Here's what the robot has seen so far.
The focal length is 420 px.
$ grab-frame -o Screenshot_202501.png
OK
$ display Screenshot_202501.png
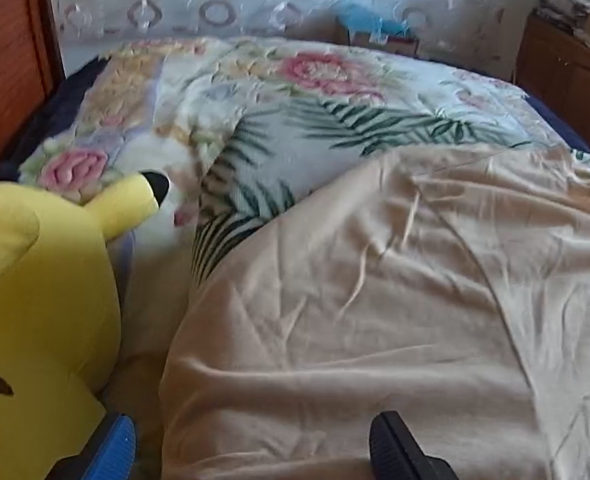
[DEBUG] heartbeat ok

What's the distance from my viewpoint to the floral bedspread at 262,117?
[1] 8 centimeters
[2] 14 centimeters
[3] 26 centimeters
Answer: [3]
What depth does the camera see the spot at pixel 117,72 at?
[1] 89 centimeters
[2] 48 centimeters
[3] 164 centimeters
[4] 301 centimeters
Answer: [1]
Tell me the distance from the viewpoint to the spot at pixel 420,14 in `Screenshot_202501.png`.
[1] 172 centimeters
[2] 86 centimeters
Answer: [1]
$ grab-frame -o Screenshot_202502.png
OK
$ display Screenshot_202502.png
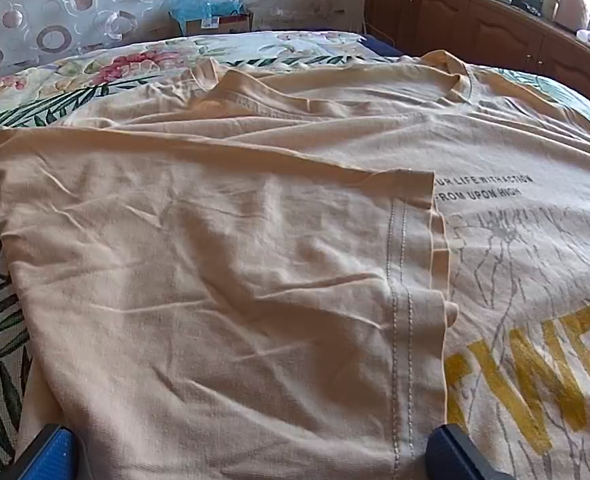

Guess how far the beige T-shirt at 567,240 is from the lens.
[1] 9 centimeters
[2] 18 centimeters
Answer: [2]
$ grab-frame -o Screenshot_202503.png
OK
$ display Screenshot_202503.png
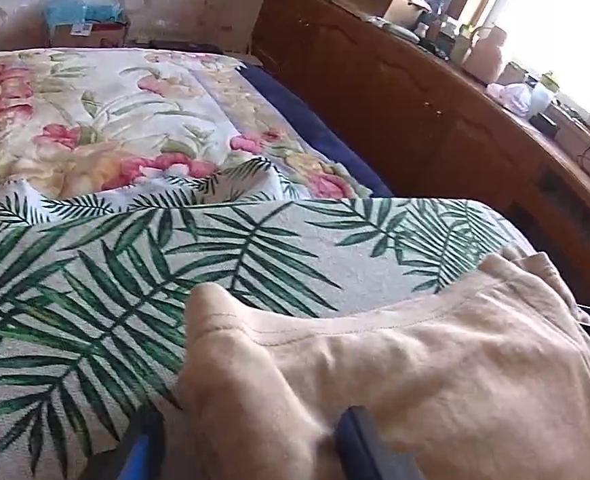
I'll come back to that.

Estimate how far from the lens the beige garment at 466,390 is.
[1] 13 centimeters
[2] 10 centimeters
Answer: [1]
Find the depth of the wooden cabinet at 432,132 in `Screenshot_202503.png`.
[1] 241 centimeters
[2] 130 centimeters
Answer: [2]
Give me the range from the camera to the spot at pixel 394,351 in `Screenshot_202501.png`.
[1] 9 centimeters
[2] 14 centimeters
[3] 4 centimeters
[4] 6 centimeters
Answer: [2]
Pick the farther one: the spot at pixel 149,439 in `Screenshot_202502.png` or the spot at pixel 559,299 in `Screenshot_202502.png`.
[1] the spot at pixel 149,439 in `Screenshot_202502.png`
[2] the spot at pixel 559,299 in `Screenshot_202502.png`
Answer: [2]
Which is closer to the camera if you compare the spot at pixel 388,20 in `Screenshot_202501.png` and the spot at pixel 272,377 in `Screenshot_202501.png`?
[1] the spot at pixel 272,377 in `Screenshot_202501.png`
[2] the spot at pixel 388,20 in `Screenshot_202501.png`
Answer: [1]
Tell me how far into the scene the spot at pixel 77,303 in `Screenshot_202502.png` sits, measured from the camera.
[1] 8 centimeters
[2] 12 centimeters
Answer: [2]
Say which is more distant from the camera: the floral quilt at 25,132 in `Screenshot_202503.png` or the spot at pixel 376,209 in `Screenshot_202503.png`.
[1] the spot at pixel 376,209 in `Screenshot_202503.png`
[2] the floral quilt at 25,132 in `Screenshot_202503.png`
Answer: [2]
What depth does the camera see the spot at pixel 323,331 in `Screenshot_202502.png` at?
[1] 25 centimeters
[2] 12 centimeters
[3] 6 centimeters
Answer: [2]
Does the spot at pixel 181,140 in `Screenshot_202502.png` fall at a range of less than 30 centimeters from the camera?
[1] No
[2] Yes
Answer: [2]
